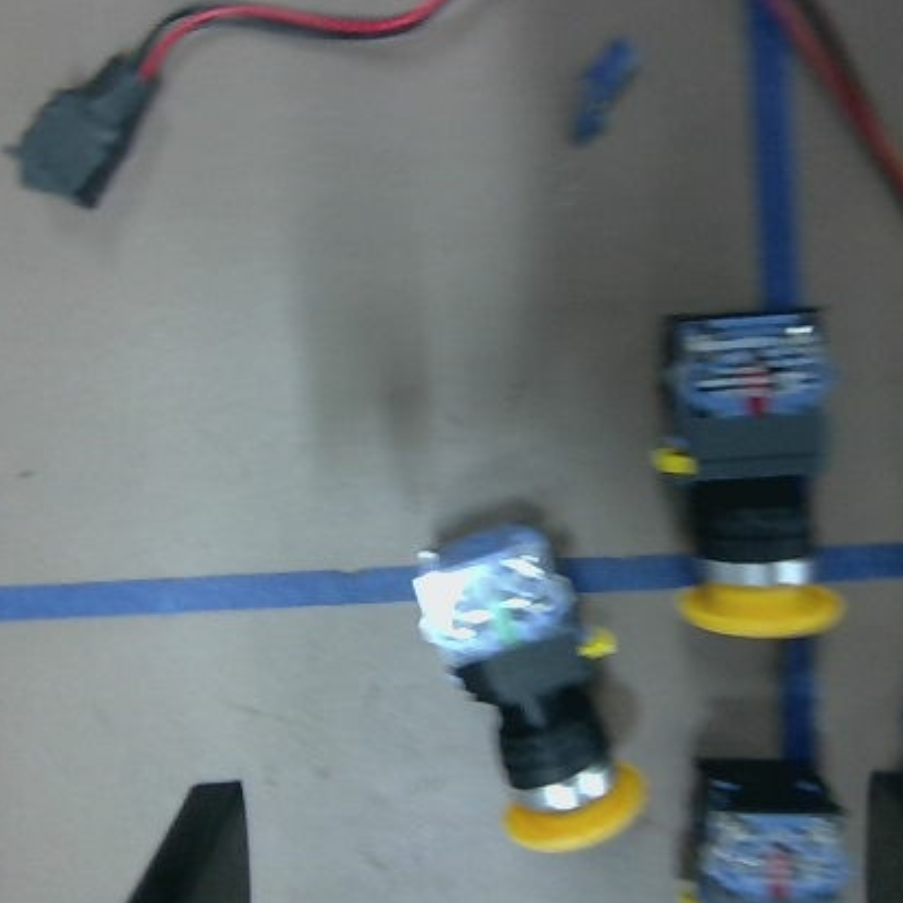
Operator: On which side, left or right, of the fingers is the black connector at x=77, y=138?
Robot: left
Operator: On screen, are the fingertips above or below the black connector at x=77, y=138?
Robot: below
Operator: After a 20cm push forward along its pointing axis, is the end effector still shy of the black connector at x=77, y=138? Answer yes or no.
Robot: no
